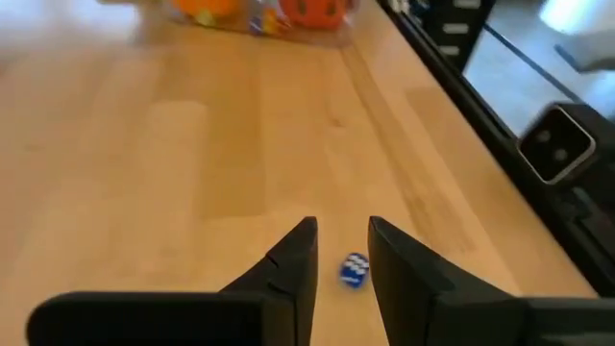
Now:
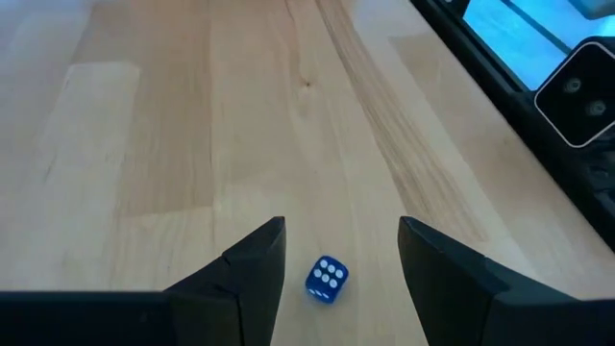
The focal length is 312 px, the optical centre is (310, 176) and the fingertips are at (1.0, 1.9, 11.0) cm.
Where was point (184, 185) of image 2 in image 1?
[244, 198]
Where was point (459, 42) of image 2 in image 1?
[460, 96]
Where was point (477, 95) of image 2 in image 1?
[473, 139]
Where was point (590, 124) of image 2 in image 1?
[557, 165]
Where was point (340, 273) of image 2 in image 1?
[366, 264]
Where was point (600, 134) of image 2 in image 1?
[564, 173]
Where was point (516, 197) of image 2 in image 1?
[501, 220]
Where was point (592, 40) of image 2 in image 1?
[557, 105]
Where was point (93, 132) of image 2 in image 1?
[174, 154]
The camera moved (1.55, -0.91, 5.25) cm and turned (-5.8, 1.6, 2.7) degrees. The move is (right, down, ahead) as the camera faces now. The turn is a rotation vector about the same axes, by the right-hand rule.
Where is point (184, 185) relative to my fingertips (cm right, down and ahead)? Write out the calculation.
In image 1: (244, 198)
Lens distortion: small
Without the rotation = (244, 198) rotated by (5.8, -1.6, -2.7) degrees = (235, 170)
Disparity in x = 235 - 184 = 51 px
Pixels from centre = 235 - 310 = -75 px
Depth = (focal length * move right - pixels from centre * move ahead) / disparity = (312 * 1.55 - (-75) * 5.25) / 51 = (483.6 - (-393.75)) / 51 = 877.35 / 51 = 17.2 cm
Right of the camera = (x - centre x) * depth / focal length = (184 - 310) * 17.2 / 312 = -6.9 cm
Down from the camera = (y - centre y) * depth / focal length = (185 - 176) * 17.2 / 312 = 0.5 cm
From the fingertips = (right, down, depth) - fingertips = (-6.9, 0.5, 17.2) - (1.0, 1.9, 11.0) = (-7.9, -1.4, 6.2) cm
Between the fingers? no
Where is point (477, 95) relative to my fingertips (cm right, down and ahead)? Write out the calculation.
In image 1: (473, 139)
Lens distortion: small, but the point shifts too little to triangulate reliably
Depth by eye: about 23.1 cm
Right of the camera = (x - centre x) * depth / focal length = (477 - 310) * 23.1 / 312 = 12.4 cm
Down from the camera = (y - centre y) * depth / focal length = (95 - 176) * 23.1 / 312 = -6.0 cm
From the fingertips = (right, down, depth) - fingertips = (12.4, -6.0, 23.1) - (1.0, 1.9, 11.0) = (11.4, -7.9, 12.1) cm
Between the fingers? no
